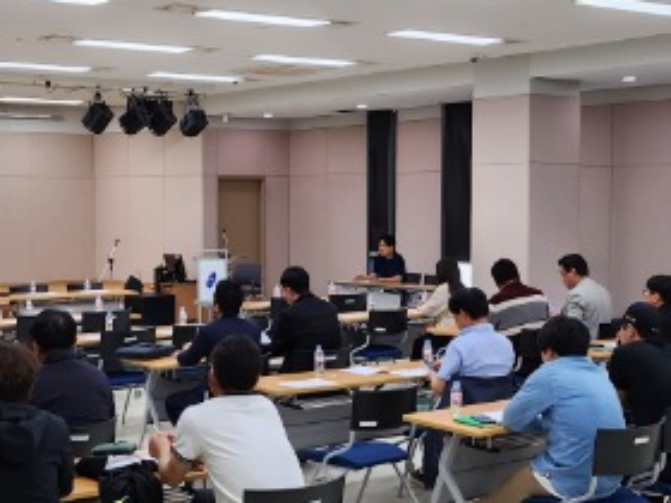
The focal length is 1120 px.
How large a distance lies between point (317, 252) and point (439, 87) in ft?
19.8

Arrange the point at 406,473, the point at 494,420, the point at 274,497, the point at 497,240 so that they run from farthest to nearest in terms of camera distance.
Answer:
the point at 497,240 > the point at 406,473 > the point at 494,420 > the point at 274,497

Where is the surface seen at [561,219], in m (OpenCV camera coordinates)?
(2.63, -0.38, 13.41)

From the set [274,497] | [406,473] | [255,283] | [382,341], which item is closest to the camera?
[274,497]

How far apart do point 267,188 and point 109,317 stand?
921cm

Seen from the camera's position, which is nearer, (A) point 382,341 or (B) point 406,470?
(B) point 406,470

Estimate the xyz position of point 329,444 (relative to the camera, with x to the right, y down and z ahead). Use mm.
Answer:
(-42, 1140, 6668)

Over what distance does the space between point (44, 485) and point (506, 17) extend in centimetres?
753

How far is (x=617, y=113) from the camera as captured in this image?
15899mm

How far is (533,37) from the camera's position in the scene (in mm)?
11620

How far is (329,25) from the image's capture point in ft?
34.7

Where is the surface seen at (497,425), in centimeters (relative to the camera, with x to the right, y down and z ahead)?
(84, 91, 596)

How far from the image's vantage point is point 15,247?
62.1 feet

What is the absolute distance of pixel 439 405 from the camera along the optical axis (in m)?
7.09

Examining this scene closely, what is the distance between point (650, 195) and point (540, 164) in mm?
3070

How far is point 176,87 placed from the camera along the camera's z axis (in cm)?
1642

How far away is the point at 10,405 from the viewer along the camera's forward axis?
3939 millimetres

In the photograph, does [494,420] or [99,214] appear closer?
[494,420]

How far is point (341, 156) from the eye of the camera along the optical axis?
1950 centimetres

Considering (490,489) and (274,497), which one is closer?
(274,497)

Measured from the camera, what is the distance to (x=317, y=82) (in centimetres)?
1581

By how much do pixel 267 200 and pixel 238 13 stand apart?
35.0ft

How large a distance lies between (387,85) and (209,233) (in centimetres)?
476
